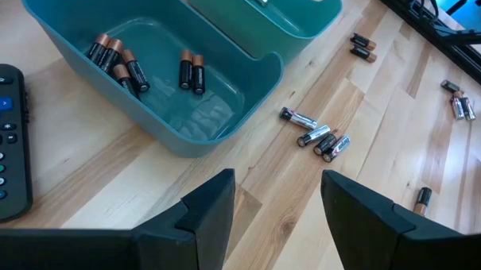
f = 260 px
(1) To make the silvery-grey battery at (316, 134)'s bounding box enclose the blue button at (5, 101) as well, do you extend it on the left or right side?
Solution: left
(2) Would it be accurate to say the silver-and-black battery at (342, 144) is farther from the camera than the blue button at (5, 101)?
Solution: yes
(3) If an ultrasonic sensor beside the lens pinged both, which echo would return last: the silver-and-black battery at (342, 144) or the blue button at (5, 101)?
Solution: the silver-and-black battery
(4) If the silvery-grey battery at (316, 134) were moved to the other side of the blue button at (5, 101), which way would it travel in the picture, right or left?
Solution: left
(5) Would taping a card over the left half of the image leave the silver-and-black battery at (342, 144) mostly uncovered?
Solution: yes
